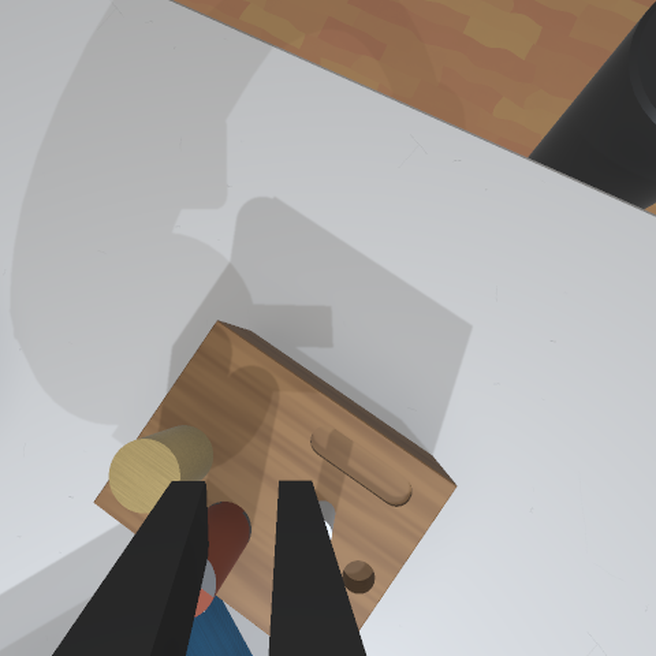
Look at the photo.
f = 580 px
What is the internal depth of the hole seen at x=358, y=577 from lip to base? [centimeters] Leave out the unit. 1.4
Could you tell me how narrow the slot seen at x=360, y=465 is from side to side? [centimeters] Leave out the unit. 1.2
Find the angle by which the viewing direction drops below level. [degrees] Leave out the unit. 85
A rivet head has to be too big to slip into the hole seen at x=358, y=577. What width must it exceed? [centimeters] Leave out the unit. 1.3
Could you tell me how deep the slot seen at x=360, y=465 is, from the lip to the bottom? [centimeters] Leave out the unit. 0.4
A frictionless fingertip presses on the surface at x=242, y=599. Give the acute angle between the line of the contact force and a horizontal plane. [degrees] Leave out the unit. 90
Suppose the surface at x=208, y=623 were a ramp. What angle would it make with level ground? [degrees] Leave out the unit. 90
